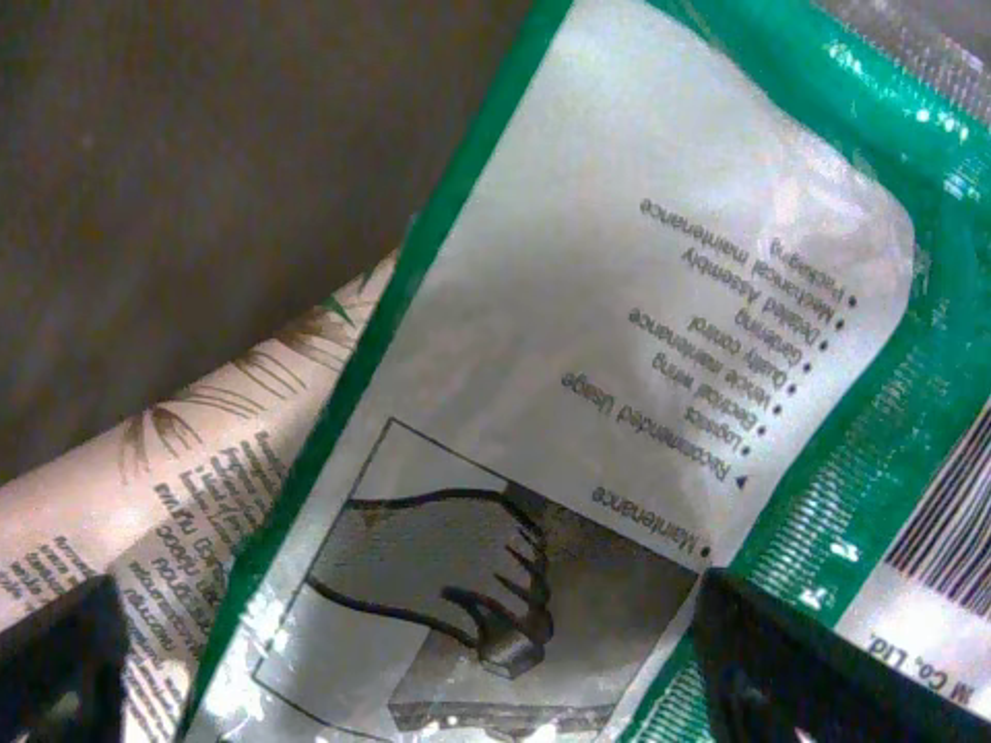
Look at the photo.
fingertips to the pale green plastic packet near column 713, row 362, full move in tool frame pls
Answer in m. Move 0.041 meters right, 0.034 meters up and 0.010 meters forward.
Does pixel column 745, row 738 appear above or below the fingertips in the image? In the image, pixel column 745, row 738 is below the fingertips.
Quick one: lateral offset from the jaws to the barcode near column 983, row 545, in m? Maybe 0.086 meters right.
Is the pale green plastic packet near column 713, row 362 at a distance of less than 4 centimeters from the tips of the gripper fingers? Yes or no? No.
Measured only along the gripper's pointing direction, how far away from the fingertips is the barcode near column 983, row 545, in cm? I'd say 0.8 centimeters.
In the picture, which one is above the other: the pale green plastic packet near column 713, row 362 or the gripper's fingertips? The pale green plastic packet near column 713, row 362 appears above the gripper's fingertips in the picture.
